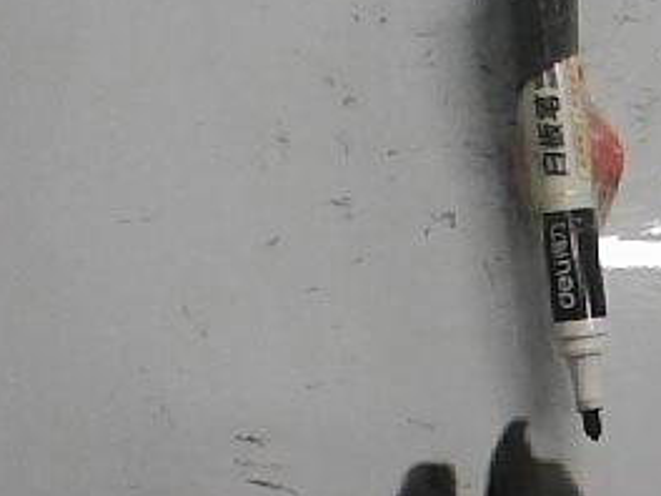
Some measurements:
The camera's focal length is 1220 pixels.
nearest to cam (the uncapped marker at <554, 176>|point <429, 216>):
uncapped marker at <554, 176>
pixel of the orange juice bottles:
orange juice bottles not visible
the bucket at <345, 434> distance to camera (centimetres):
not in view
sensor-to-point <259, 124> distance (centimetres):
35.3
